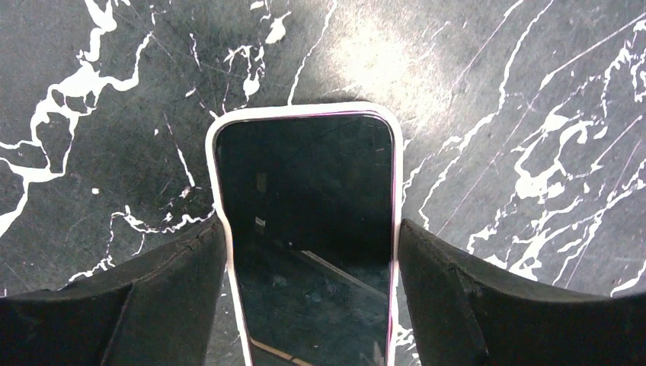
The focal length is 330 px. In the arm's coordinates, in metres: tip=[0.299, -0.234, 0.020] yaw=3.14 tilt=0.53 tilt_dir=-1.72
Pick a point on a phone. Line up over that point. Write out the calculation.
Phone: at (303, 159)
Where the gripper would land: (311, 225)
Error right in the image: about -0.003 m
Error up in the image: about 0.031 m
Image right, in the arm's axes = (cos(yaw), sin(yaw)) = (cos(3.14), sin(3.14)) = (-1.000, 0.002)
Image up, in the arm's axes = (-sin(yaw), cos(yaw)) = (-0.002, -1.000)
Move = error right * image right + error up * image up = -0.003 * (-1.000, 0.002) + 0.031 * (-0.002, -1.000) = (0.003, -0.031) m
Goal = tip + move = (0.299, -0.234) + (0.003, -0.031) = (0.302, -0.265) m
Length of the move = sqrt(0.003^2 + (-0.031)^2) = 0.031 m
Already lined up (within 0.02 m)? 0.031 >= 0.02, so no
